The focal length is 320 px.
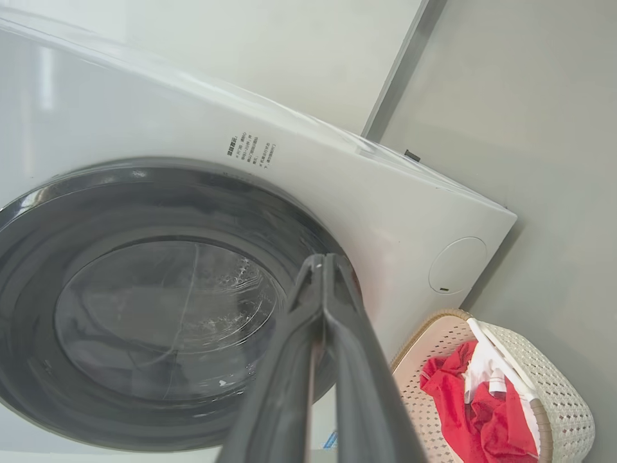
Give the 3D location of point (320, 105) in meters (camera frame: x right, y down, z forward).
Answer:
(0.036, -0.347, 0.904)

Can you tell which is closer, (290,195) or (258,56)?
(290,195)

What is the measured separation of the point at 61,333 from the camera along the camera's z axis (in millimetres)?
422

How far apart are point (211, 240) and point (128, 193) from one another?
100 mm

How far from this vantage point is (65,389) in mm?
445

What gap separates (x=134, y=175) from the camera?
1.094ft

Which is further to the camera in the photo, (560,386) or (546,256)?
(546,256)

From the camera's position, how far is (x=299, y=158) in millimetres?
383

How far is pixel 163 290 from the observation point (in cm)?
46.6

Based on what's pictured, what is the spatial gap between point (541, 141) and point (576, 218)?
158mm

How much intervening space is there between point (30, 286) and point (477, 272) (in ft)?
2.011

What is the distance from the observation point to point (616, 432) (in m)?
0.303

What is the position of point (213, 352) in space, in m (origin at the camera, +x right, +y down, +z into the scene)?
(-0.157, 0.202, 0.529)

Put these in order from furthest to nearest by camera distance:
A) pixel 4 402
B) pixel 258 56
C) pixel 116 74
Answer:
pixel 258 56 → pixel 4 402 → pixel 116 74

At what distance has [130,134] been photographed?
1.127ft

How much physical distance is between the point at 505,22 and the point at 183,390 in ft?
3.132

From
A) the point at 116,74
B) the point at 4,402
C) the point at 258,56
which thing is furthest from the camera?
the point at 258,56

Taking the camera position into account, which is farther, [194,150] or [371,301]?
[371,301]

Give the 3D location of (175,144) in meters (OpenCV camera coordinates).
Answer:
(-0.138, -0.091, 0.355)

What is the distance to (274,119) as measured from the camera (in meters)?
0.366

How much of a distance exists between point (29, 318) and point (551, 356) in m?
0.673

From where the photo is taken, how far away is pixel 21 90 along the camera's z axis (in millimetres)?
314

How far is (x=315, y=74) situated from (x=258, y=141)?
1.950 ft
